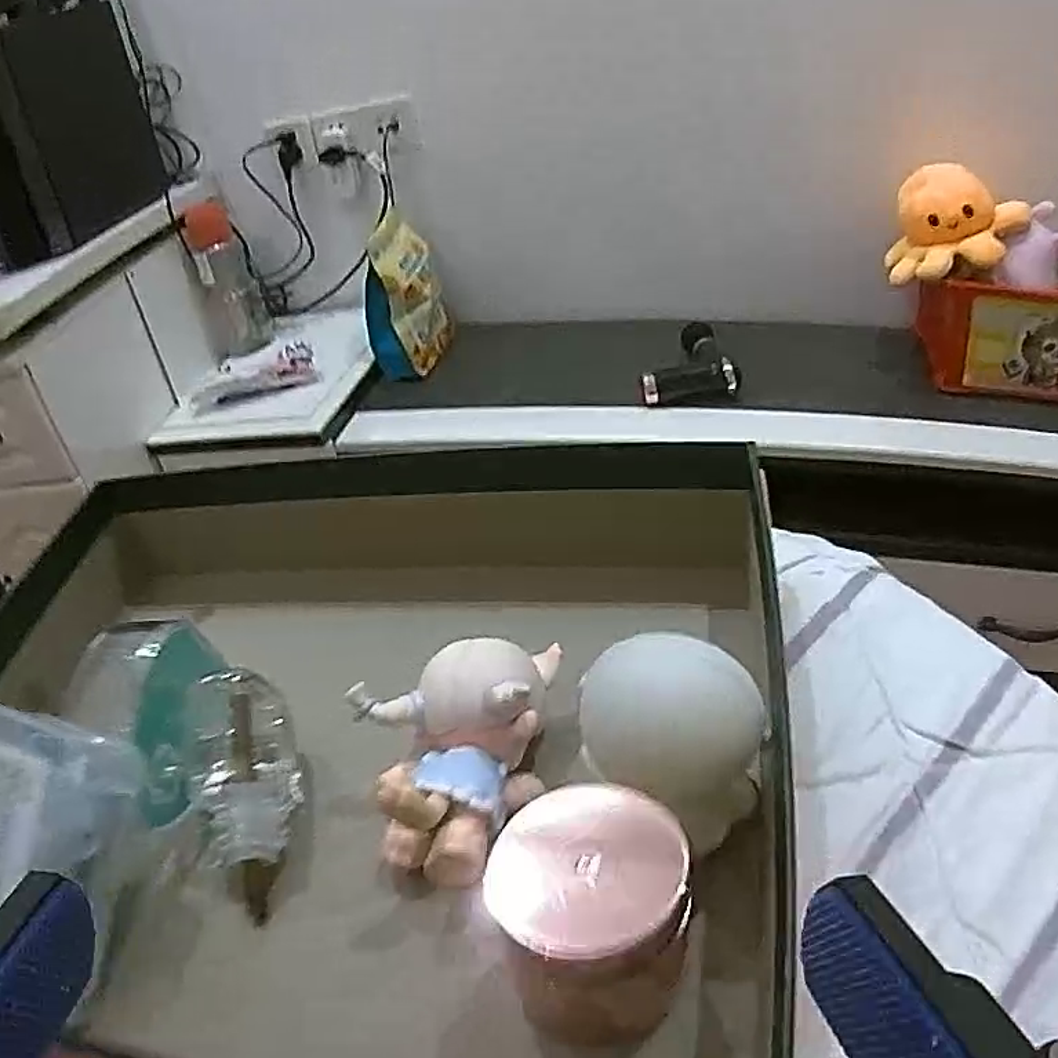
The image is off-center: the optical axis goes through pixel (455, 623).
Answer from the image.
### Hey, could you tell me where the pink-lidded jar sits relative to the gripper camera? Give me x, y, z in m, with the axes defined as x forward, y right, z up.
[0.174, 0.030, -0.051]

### What is the camera-relative position of the white plush toy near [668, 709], in m, with the axes x forward, y right, z up?
[0.193, 0.052, -0.015]

